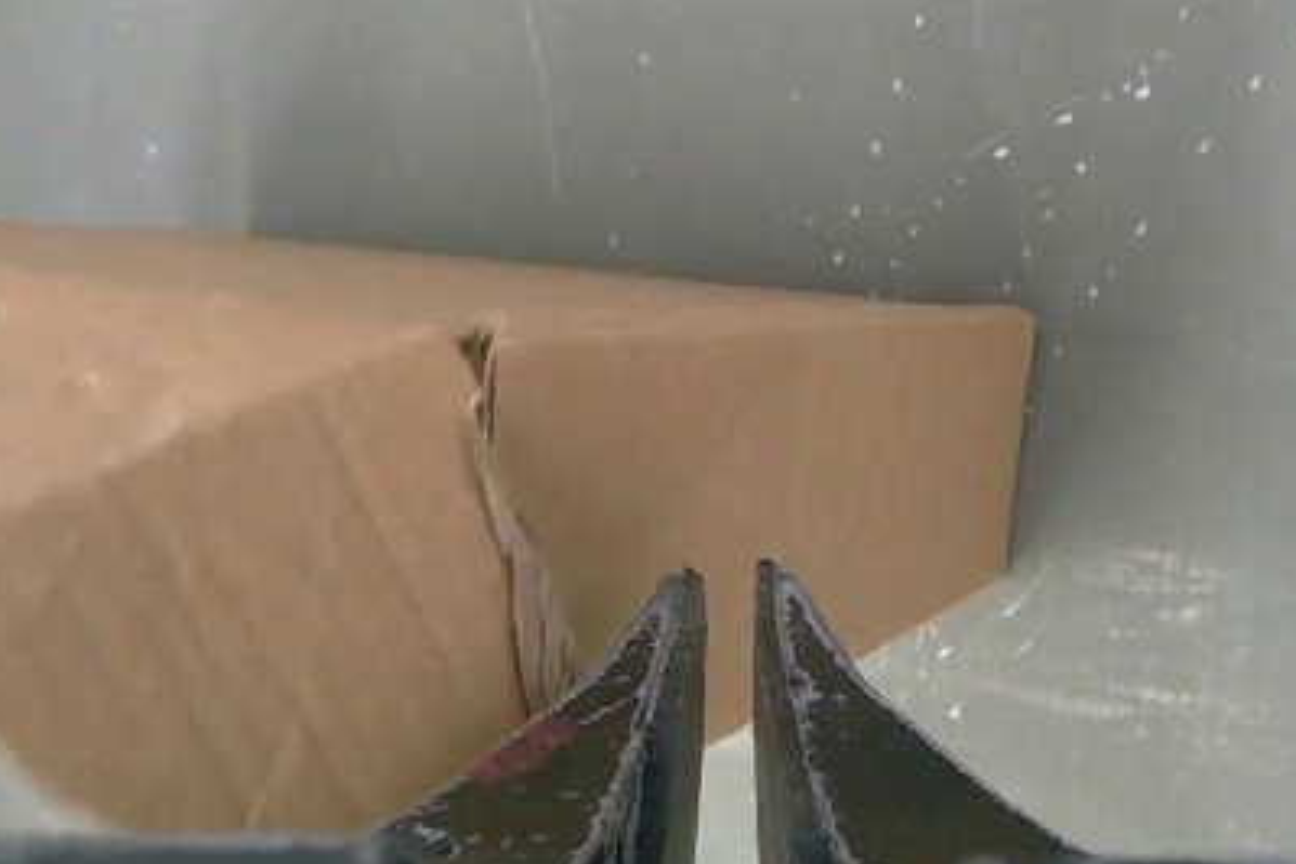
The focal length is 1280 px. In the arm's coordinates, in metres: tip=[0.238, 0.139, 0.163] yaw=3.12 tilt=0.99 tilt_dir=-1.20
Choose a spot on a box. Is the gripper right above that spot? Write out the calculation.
Box: pixel (228, 534)
Where the gripper would land: (1081, 524)
Offset right in the image ≈ -0.019 m
Offset up in the image ≈ 0.010 m
Image right, in the arm's axes = (cos(yaw), sin(yaw)) = (cos(3.12), sin(3.12)) = (-1.000, 0.022)
Image up, in the arm's axes = (-sin(yaw), cos(yaw)) = (-0.022, -1.000)
Move = offset right × image right + offset up × image up = -0.019 × (-1.000, 0.022) + 0.010 × (-0.022, -1.000) = (0.019, -0.010) m
Target = tip + move = (0.238, 0.139) + (0.019, -0.010) = (0.257, 0.129) m
Distance to move = √(0.019² + (-0.010)²) = 0.021 m
Lined up (within 0.02 m)? 0.021 ≥ 0.02, so no
